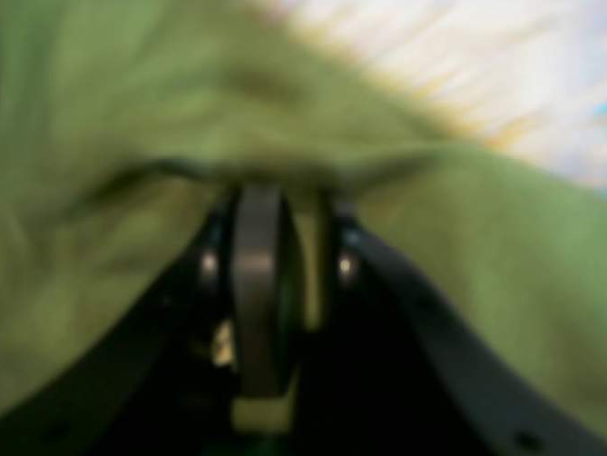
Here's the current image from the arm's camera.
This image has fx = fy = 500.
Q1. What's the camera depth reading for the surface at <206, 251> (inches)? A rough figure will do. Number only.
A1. 4

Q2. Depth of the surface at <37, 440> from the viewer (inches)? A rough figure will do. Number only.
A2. 2

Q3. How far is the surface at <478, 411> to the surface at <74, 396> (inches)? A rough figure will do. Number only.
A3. 2

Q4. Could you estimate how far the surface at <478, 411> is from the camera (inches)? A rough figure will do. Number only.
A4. 2

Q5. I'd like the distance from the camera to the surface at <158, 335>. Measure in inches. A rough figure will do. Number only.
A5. 3

